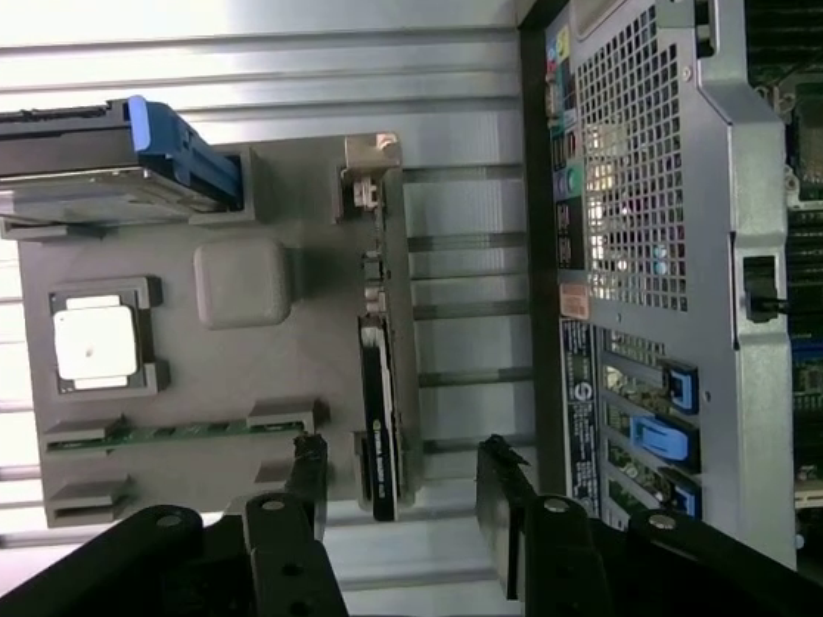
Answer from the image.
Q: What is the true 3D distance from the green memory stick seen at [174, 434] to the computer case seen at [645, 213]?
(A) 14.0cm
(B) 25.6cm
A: B
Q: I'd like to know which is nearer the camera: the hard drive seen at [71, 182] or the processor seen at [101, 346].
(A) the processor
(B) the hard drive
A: B
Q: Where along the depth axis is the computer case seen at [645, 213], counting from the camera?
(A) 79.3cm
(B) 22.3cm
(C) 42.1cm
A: B
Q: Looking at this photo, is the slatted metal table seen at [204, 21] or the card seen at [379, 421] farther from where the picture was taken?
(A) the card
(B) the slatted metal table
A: B
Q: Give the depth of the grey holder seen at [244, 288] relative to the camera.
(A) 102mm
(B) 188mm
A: B
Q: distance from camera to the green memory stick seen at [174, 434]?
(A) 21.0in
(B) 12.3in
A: B
